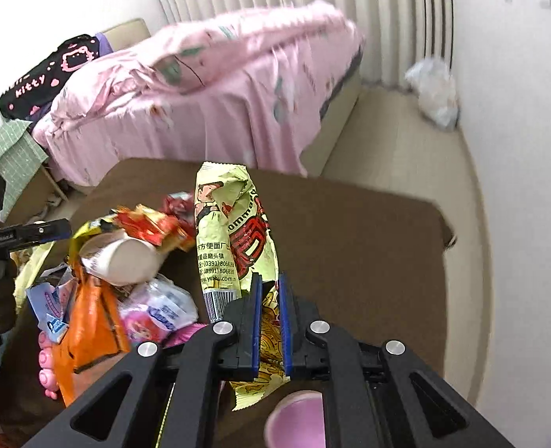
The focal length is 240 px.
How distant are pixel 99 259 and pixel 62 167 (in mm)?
1579

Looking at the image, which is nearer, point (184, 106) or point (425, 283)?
point (425, 283)

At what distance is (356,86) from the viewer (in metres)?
1.36

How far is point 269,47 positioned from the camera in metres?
0.43

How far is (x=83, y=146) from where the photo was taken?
27.19 inches

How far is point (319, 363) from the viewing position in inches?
2.53

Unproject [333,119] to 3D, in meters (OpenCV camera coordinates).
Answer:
(0.251, -0.451, 0.965)

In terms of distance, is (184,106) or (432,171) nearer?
(184,106)

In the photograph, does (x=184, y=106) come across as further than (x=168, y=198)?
Yes

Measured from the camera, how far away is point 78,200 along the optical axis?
1.30 metres

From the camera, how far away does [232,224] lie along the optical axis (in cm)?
13.2

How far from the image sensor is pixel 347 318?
0.658 ft

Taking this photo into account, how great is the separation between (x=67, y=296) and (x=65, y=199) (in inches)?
74.16

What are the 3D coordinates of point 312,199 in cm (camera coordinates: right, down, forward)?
(4.6, -2.9, 29.4)

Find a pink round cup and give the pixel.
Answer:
(298, 430)

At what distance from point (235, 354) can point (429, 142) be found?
4.808ft

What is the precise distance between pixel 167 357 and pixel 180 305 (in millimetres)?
141

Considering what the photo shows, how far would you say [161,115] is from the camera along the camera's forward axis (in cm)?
41.6
